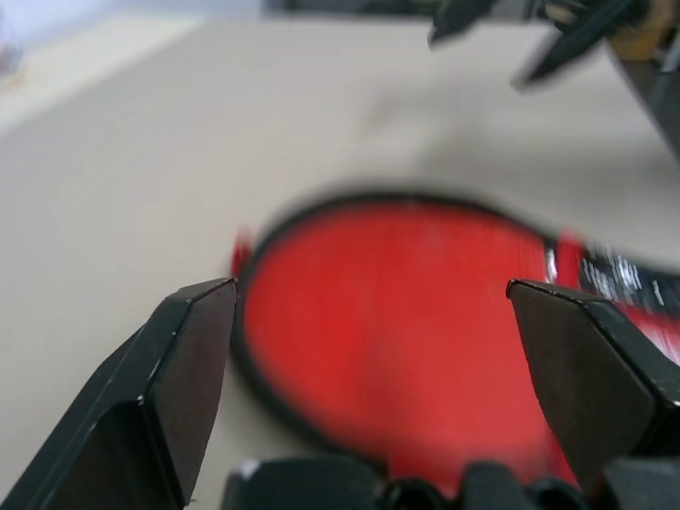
Distance of point (612, 312) from the lens in centimeters? Roughly is fine.

7

camera distance: point (159, 435) less than point (522, 252)? Yes or no?

Yes.

Is point (219, 307) nearer to the point the photo was taken from than point (39, 83)? Yes or no?

Yes.

In this picture, how far from the camera is point (567, 372) in centimeters? Roughly is fine.

8

Based on this photo, what's the distance between point (159, 435) and point (219, 307) in centimeters? Roughly is fine.

3

From where this photo was taken, how far away is point (634, 305) in centimeters? Roughly is fine.

20

